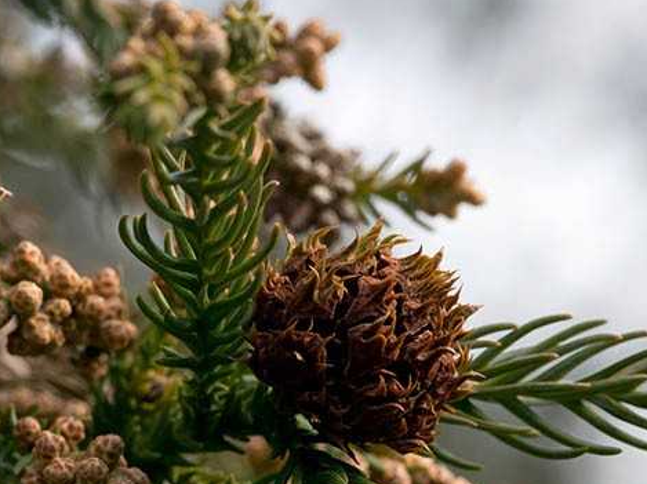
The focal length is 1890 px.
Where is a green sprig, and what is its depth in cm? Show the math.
Pixel: (206, 253)
Opposite edges: (197, 437), (211, 112)
Size in pixels = √((211 - 197)² + (437 - 112)²) = 325 px
Physical size ≈ 2.9 cm
Distance = focal length × physical size / size in pixels = 1890 × 2.9 / 325 = 16.9 cm
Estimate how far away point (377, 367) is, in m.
0.165
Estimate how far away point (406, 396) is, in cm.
16.6
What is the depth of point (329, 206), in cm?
22.5
